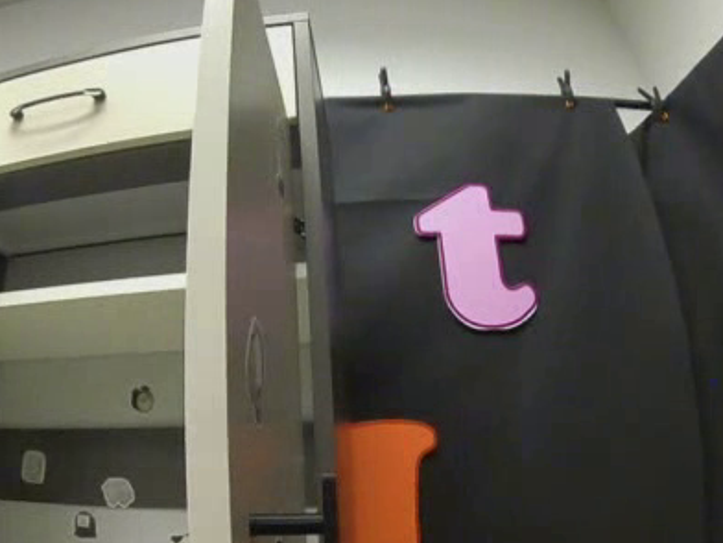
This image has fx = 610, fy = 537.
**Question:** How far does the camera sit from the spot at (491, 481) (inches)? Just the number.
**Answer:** 34.5

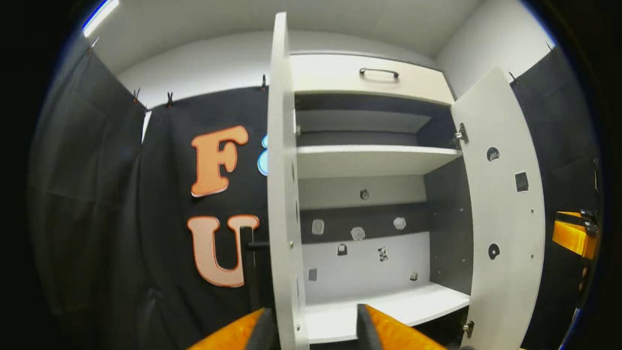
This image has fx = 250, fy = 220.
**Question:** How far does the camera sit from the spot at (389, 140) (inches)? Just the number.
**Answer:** 27.0

